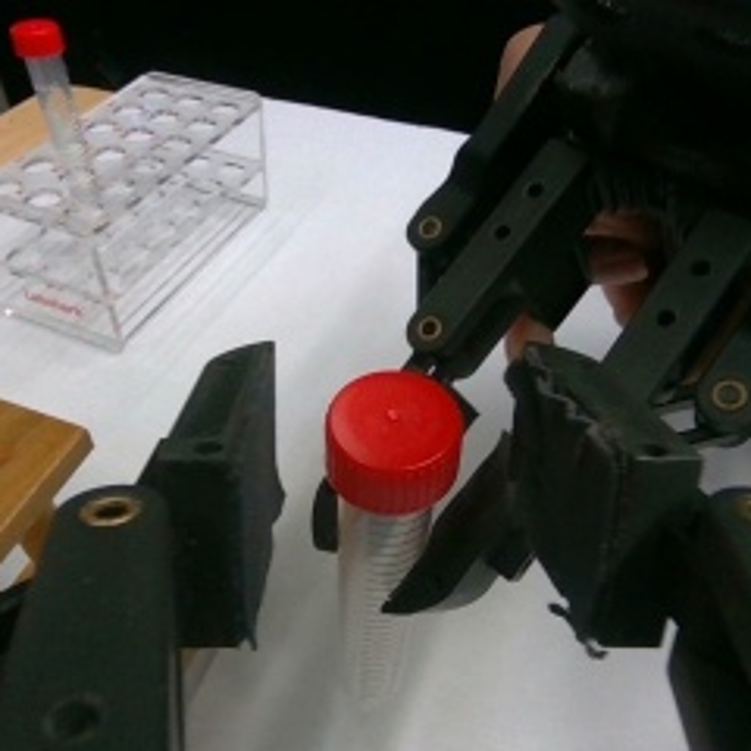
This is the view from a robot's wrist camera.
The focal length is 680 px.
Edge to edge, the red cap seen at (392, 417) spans 2 centimetres.
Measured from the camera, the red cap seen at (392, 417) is 10 centimetres away.
